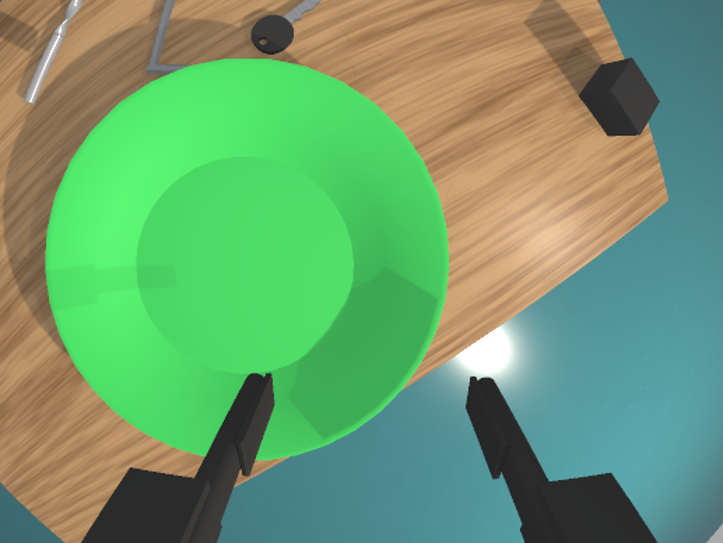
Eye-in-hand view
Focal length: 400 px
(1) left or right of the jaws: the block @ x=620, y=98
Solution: Right
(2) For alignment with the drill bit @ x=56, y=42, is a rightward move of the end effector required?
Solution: Nope
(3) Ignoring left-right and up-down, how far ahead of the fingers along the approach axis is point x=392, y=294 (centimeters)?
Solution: 9.1 cm
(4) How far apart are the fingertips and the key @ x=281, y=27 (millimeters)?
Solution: 160 mm
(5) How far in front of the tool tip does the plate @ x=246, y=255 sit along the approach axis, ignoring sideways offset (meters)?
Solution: 0.086 m
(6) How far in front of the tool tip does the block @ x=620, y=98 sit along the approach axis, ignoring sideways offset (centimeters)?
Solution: 10.6 cm
